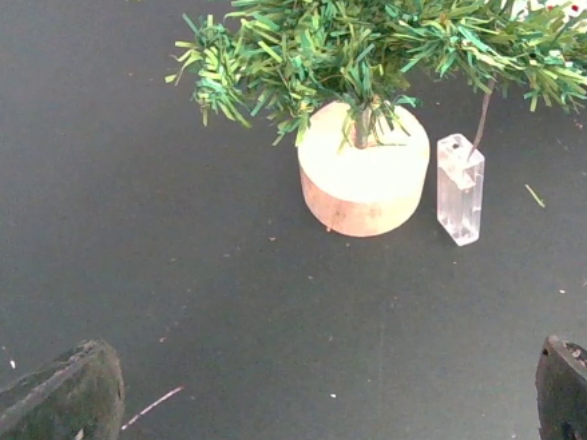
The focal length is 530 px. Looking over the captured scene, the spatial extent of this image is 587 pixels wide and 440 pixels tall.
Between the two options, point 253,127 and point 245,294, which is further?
point 253,127

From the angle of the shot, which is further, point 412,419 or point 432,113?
point 432,113

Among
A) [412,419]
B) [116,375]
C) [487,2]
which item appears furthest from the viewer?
[412,419]

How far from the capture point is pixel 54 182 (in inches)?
17.25

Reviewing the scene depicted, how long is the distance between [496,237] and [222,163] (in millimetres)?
222

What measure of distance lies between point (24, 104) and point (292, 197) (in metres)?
0.266

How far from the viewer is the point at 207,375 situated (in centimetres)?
35.2

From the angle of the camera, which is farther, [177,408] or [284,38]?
[177,408]

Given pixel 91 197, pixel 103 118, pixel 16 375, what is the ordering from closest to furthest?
1. pixel 16 375
2. pixel 91 197
3. pixel 103 118

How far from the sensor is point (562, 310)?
35.0 centimetres

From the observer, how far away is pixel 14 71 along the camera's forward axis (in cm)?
50.5

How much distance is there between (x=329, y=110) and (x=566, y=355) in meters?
0.315

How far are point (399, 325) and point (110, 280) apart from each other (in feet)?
0.683

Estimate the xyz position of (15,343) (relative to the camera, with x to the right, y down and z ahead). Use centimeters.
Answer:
(-18.9, 8.3, 37.5)

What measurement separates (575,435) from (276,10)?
19.8 cm

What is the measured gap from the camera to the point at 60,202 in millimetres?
428

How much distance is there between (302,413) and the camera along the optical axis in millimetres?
335

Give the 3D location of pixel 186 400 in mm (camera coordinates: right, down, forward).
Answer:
(-67, 114, 346)

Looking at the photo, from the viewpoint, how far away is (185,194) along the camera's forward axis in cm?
42.2

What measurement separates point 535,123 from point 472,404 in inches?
9.40

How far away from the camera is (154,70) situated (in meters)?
0.491

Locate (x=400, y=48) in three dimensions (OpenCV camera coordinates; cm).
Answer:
(3.5, -5.6, 16.6)

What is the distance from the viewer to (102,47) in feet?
1.678
